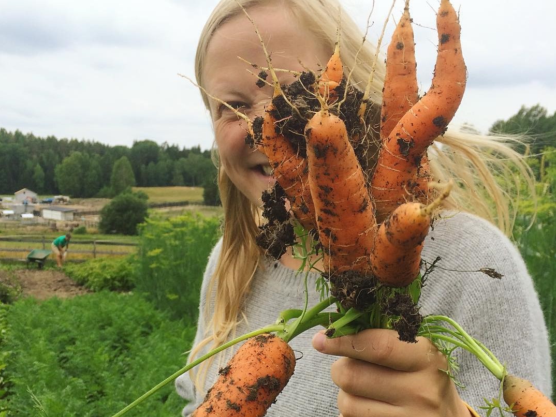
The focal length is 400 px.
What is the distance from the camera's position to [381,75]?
1355 mm

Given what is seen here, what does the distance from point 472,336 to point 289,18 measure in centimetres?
116

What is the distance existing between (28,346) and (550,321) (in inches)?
223

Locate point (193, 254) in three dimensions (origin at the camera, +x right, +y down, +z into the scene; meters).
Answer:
(-1.29, 0.71, 6.20)

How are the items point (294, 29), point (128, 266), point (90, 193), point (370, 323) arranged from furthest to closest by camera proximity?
point (90, 193)
point (128, 266)
point (294, 29)
point (370, 323)

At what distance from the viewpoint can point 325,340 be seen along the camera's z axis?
87 cm

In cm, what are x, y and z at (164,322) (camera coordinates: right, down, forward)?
(-173, 173, 613)

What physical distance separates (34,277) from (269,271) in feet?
47.0

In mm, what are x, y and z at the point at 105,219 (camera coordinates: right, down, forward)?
(-8585, 556, 20110)

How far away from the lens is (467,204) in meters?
1.60

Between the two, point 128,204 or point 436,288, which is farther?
point 128,204

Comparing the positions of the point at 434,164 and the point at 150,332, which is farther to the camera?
the point at 150,332

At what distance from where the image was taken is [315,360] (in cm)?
149

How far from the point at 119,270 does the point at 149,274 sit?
549cm

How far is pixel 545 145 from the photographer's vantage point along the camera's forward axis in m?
5.74

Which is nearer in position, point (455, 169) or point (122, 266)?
point (455, 169)

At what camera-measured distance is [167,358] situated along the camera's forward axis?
436 cm

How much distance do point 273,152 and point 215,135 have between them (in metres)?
0.74

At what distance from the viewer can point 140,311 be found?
21.2 feet

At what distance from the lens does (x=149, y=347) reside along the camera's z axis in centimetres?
497

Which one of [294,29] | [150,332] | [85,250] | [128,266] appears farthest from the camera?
[85,250]

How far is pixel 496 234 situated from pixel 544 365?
43 cm

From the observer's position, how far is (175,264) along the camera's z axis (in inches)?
256
